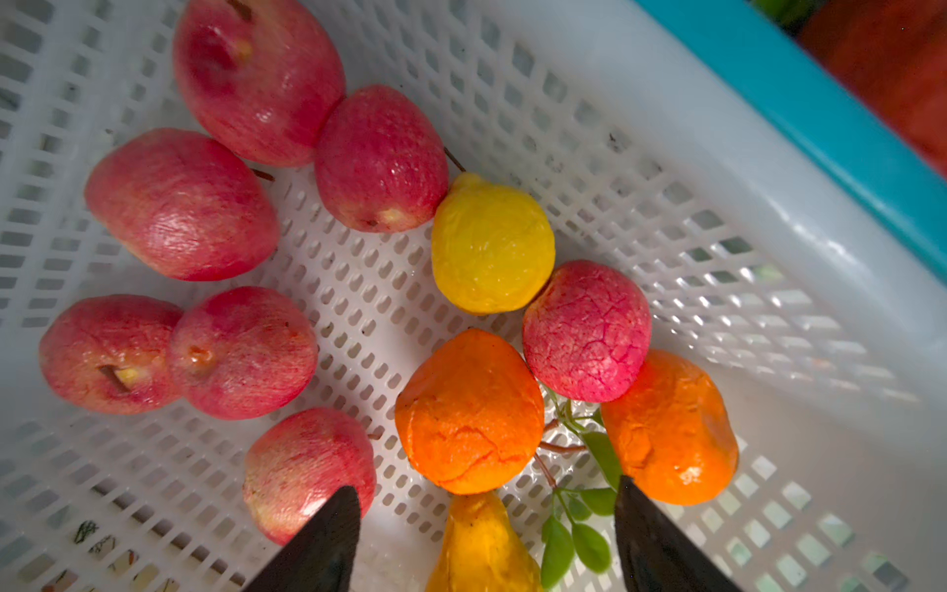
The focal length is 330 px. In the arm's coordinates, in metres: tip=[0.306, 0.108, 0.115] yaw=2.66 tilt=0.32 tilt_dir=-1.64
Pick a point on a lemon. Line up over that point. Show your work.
Lemon: at (492, 243)
Going straight down, the gripper lands at: (488, 437)
Gap right in the image ≈ 0.000 m
Gap up in the image ≈ 0.067 m
Image right, in the arm's axes = (cos(yaw), sin(yaw)) = (cos(2.66), sin(2.66)) = (-0.886, 0.463)
Image up, in the arm's axes = (-sin(yaw), cos(yaw)) = (-0.463, -0.886)
Move = gap right × image right + gap up × image up = 0.000 × (-0.886, 0.463) + 0.067 × (-0.463, -0.886) = (-0.031, -0.059) m
New position = tip + move = (0.306, 0.108) + (-0.031, -0.059) = (0.275, 0.049) m
Length of the move = √((-0.031)² + (-0.059)²) = 0.067 m
Lined up to begin with (within 0.02 m)? 0.067 ≥ 0.02, so no
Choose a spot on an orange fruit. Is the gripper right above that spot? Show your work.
Orange fruit: at (468, 410)
Going straight down, the gripper lands at: (488, 437)
Gap right in the image ≈ -0.008 m
Gap up in the image ≈ 0.008 m
Image right, in the arm's axes = (cos(yaw), sin(yaw)) = (cos(2.66), sin(2.66)) = (-0.886, 0.463)
Image up, in the arm's axes = (-sin(yaw), cos(yaw)) = (-0.463, -0.886)
Move = gap right × image right + gap up × image up = -0.008 × (-0.886, 0.463) + 0.008 × (-0.463, -0.886) = (0.003, -0.011) m
New position = tip + move = (0.306, 0.108) + (0.003, -0.011) = (0.309, 0.097) m
Length of the move = √(0.003² + (-0.011)²) = 0.011 m
Lined up (within 0.02 m)? 0.011 < 0.02, so yes
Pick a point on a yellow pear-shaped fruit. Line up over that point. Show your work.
Yellow pear-shaped fruit: at (479, 548)
Going straight down, the gripper lands at: (488, 437)
Gap right in the image ≈ -0.008 m
Gap up in the image ≈ -0.072 m
Image right, in the arm's axes = (cos(yaw), sin(yaw)) = (cos(2.66), sin(2.66)) = (-0.886, 0.463)
Image up, in the arm's axes = (-sin(yaw), cos(yaw)) = (-0.463, -0.886)
Move = gap right × image right + gap up × image up = -0.008 × (-0.886, 0.463) + (-0.072) × (-0.463, -0.886) = (0.040, 0.060) m
New position = tip + move = (0.306, 0.108) + (0.040, 0.060) = (0.346, 0.168) m
Length of the move = √(0.040² + 0.060²) = 0.072 m
Lined up to begin with (within 0.02 m)? 0.072 ≥ 0.02, so no
